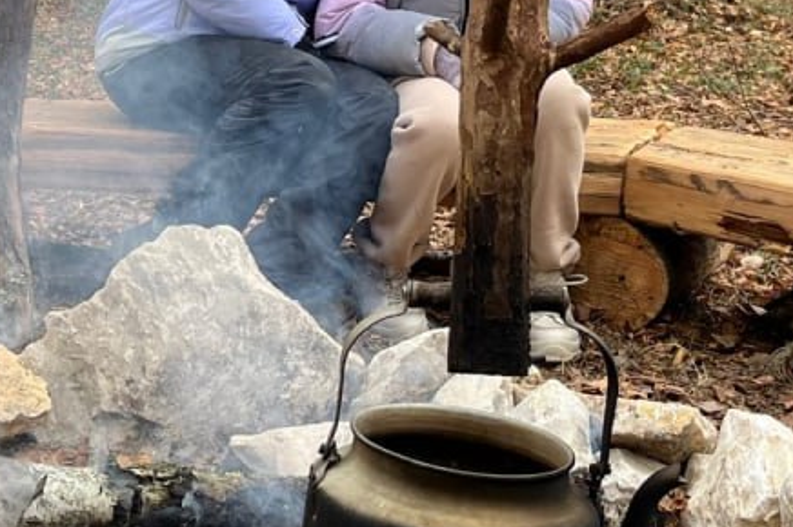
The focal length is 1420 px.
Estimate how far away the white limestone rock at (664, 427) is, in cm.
317.0
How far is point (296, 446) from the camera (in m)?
3.057
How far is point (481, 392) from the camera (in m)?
3.141
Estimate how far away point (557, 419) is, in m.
3.107
